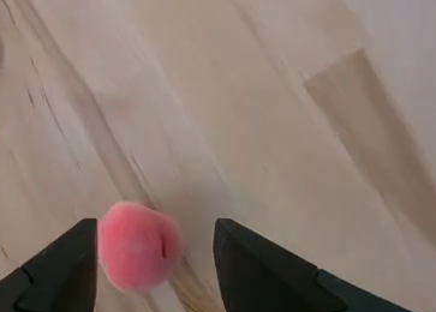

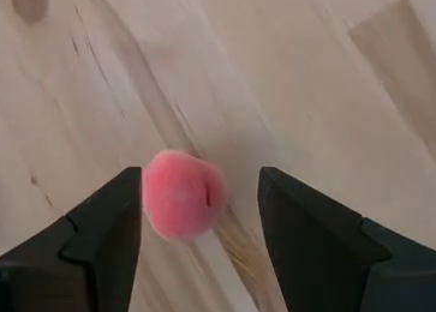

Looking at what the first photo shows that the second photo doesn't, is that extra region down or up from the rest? up
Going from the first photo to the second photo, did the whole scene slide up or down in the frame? up
